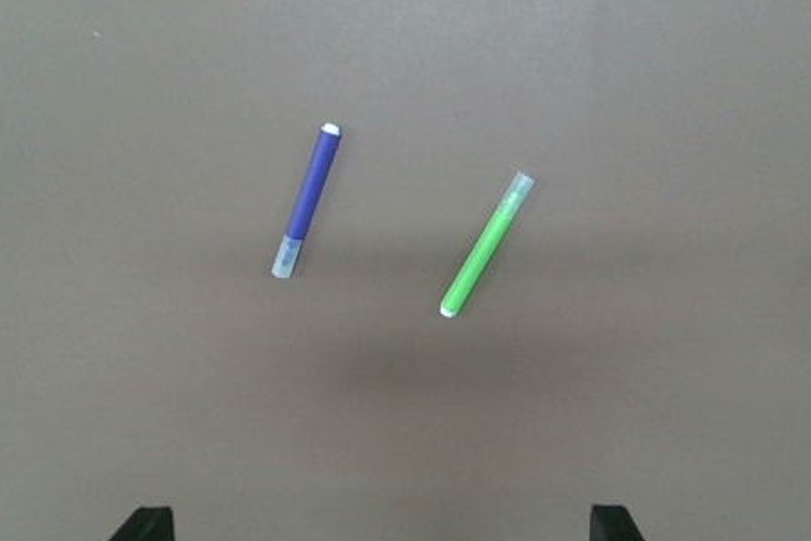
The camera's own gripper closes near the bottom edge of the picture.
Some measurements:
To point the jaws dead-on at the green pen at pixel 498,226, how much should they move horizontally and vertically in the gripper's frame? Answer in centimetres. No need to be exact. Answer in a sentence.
The sideways and vertical offset from the gripper's axis to the green pen at pixel 498,226 is 6 centimetres right and 5 centimetres up.

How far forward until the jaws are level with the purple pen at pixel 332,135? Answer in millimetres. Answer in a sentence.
Along the tool axis, the purple pen at pixel 332,135 sits beyond the tool tip by 395 millimetres.

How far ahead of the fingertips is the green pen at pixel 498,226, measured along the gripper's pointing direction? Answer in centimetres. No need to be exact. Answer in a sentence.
The axial distance from the jaws to the green pen at pixel 498,226 is 40 centimetres.

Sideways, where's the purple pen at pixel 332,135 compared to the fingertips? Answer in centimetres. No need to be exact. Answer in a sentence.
The side-to-side move that centers the gripper on the purple pen at pixel 332,135 is 6 centimetres left.

